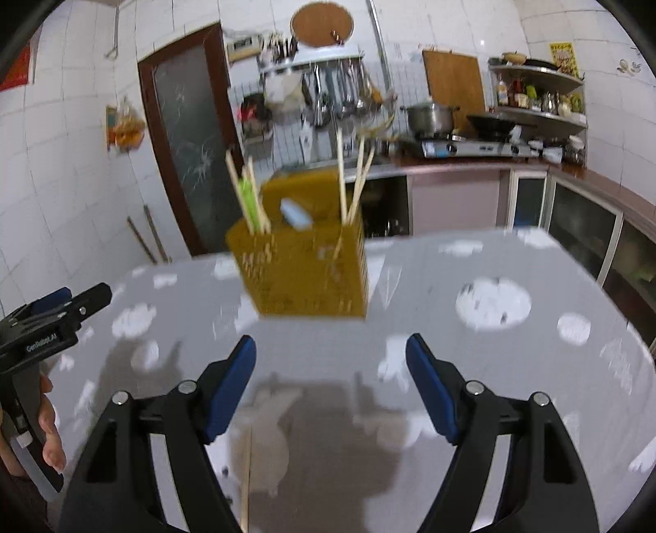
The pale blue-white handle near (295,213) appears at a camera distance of 294 mm.
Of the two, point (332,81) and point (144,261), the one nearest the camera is point (332,81).
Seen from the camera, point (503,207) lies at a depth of 1070 mm.
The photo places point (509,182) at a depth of 971 mm.
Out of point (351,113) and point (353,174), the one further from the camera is point (351,113).
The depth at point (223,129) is 1286 mm.
